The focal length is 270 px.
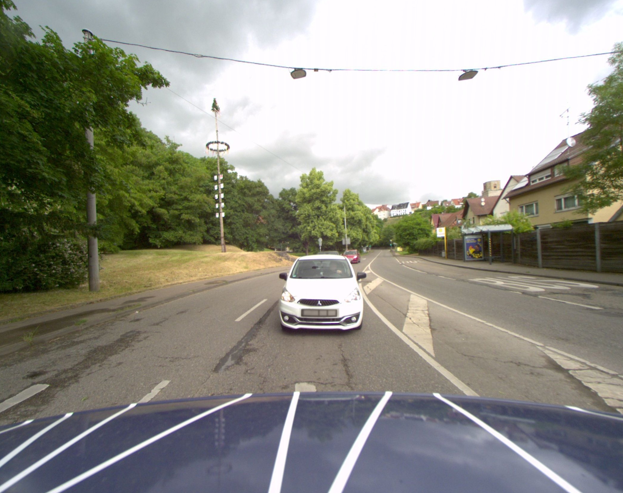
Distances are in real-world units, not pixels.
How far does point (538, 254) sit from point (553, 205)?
15589 mm

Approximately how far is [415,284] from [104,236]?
41.7 feet

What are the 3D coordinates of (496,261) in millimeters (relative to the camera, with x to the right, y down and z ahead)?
(14211, 1189, 21864)

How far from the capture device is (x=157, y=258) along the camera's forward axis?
2260 centimetres

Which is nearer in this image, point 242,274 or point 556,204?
point 242,274

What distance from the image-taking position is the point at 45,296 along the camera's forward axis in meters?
9.22

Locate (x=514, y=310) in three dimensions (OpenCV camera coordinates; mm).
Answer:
(5238, 1680, 7351)

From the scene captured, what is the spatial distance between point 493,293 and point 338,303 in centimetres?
810

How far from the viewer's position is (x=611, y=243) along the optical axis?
11506mm

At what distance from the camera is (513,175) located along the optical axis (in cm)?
4121

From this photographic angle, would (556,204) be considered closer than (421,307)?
No

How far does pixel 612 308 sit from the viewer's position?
7239mm

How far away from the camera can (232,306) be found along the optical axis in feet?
27.9

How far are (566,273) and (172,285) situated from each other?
60.2ft

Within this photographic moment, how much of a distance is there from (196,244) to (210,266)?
25.7m

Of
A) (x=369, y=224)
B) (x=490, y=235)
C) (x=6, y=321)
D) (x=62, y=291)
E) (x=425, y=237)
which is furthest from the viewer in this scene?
(x=369, y=224)

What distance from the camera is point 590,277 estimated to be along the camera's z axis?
457 inches

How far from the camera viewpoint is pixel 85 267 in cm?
1074

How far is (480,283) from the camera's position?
12656 millimetres

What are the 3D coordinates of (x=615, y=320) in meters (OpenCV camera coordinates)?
(6.72, 1.65, 6.40)

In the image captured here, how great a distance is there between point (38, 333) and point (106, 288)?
240 inches

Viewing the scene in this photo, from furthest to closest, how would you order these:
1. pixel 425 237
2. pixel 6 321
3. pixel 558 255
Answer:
pixel 425 237 → pixel 558 255 → pixel 6 321

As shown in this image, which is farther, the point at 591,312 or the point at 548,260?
the point at 548,260
